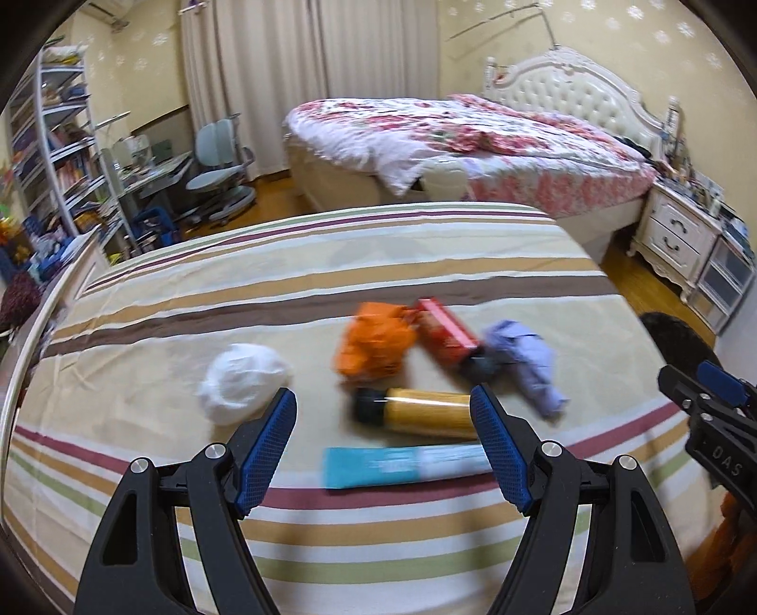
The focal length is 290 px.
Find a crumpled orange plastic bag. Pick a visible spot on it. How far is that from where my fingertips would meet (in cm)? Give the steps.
Where the fingertips would meet: pixel (381, 393), depth ~ 13.1 cm
Crumpled orange plastic bag: pixel (374, 343), depth ~ 14.9 cm
Ahead = object depth - fingertip depth = 14.9 - 13.1 = 1.8 cm
Right of the fingertips ~ -0.4 cm
Down from the fingertips ~ -2.2 cm
Distance = sqrt(ahead**2 + right**2 + down**2) = sqrt(1.8**2 + (-0.4)**2 + (-2.2)**2) = 2.9 cm
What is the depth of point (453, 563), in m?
0.10
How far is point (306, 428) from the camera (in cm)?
15.5
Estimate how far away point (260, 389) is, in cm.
14.4
